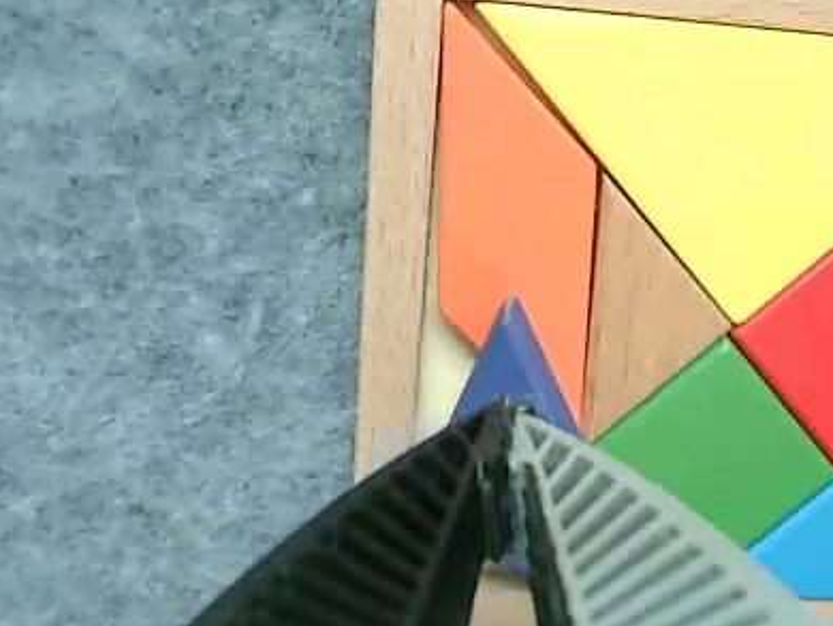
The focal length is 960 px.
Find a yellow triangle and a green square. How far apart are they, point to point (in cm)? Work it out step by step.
Yellow triangle: at (759, 142), depth ≈ 16.0 cm
Green square: at (710, 439), depth ≈ 17.2 cm
Gap in the image plane ≈ 5.1 cm
Depth gap = 17.2 − 16.0 = 1.2 cm
Distance = √(gap in the image plane² + depth gap²) = √(5.1² + 1.2²) = 5.2 cm
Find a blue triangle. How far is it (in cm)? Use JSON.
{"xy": [829, 552], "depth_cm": 18.1}
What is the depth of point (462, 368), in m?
0.167
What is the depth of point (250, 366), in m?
0.170
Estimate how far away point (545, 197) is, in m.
0.158
